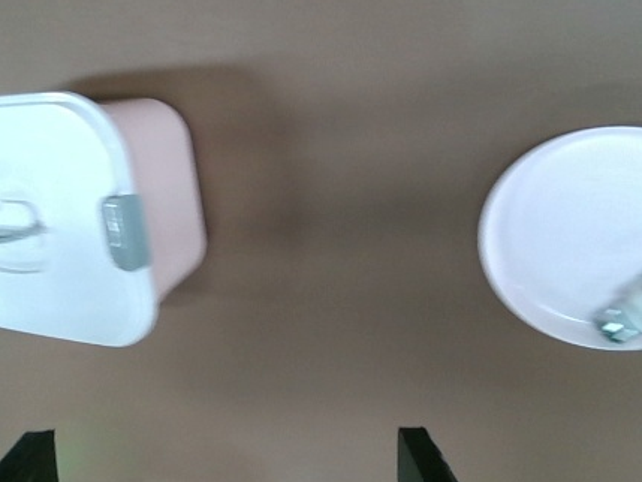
Is the spot at pixel (x=555, y=422) located more distant from the camera compared to the spot at pixel (x=629, y=50)? (yes/no) Answer: yes
Quick one: the spot at pixel (x=87, y=330) or the spot at pixel (x=261, y=357), which is farther out from the camera? Answer: the spot at pixel (x=261, y=357)
How far is the spot at pixel (x=261, y=357) away from the spot at pixel (x=87, y=330)? Answer: 0.207 metres
please estimate depth for the spot at pixel (x=597, y=312) Answer: 0.501 metres
In this photo, does the spot at pixel (x=9, y=300) lie less than 0.3 metres from the point the shot was taken from? (yes/no) Answer: no
What depth would a depth sensor at the camera report for the spot at pixel (x=560, y=365)? Answer: 0.538 metres
